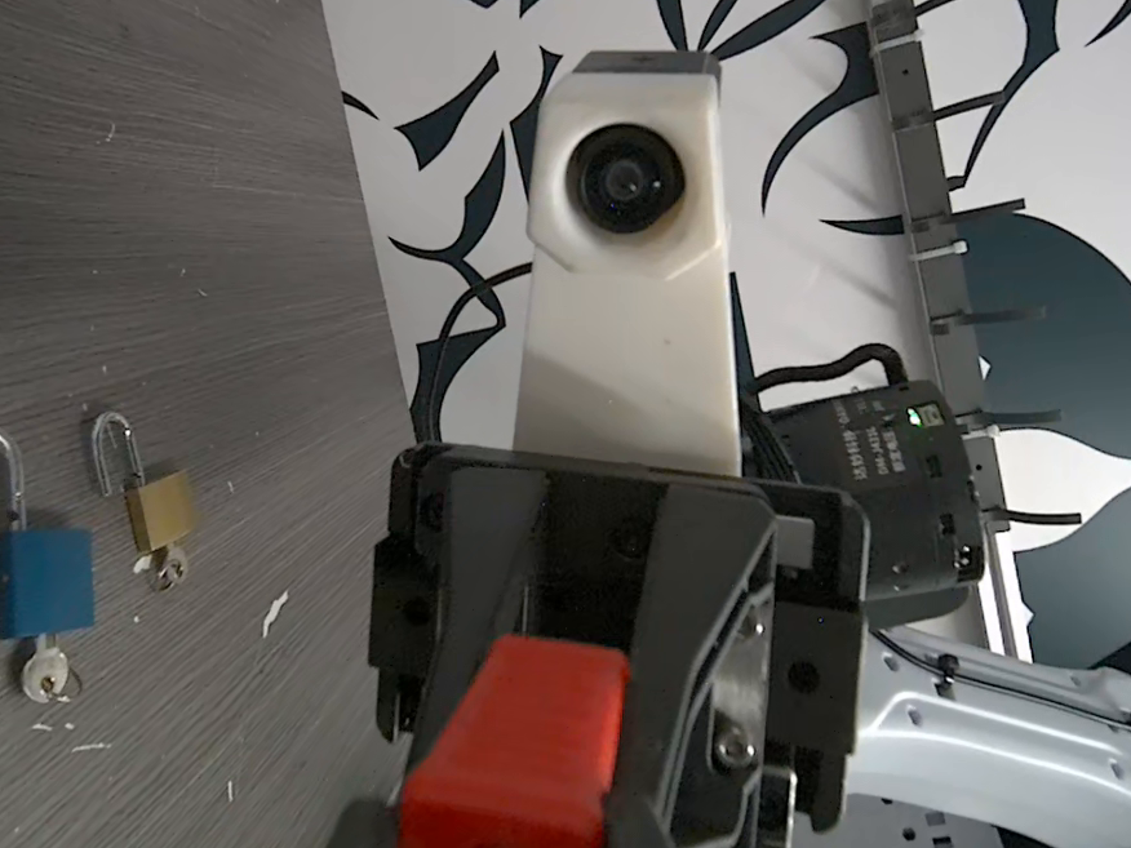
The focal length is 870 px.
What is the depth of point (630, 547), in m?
0.165
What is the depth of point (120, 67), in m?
0.434
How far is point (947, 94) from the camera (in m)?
0.690
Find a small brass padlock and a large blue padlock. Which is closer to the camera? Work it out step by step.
Small brass padlock: pixel (160, 498), depth ≈ 38.8 cm
Large blue padlock: pixel (39, 558), depth ≈ 31.0 cm
Depths: 31.0 < 38.8
Answer: large blue padlock
